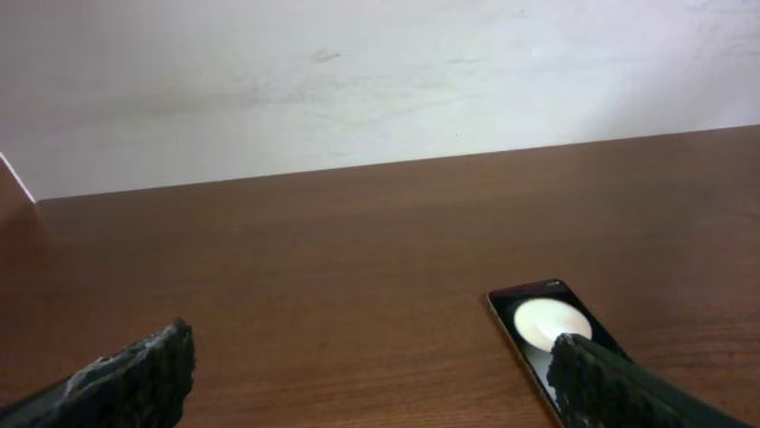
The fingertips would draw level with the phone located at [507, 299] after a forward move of twenty centimetres.
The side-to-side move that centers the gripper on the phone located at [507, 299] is eleven centimetres right.
